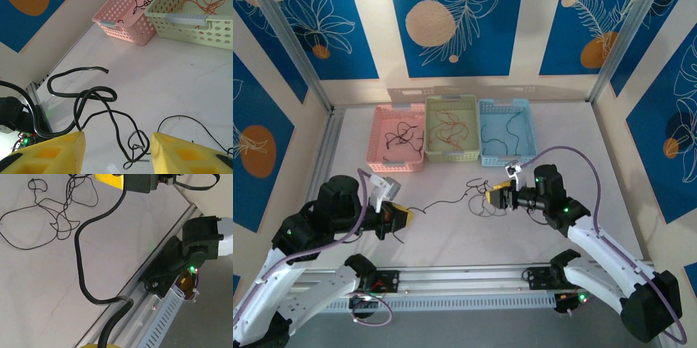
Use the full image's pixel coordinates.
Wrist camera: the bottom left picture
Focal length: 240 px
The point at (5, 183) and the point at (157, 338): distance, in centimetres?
About 42.4 centimetres.
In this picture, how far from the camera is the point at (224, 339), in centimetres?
About 59.7 centimetres.
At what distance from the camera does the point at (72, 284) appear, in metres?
About 0.423 metres.
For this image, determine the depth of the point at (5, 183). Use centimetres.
About 43.0 centimetres.
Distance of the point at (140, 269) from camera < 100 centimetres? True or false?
True.
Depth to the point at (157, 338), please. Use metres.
About 0.480 metres.
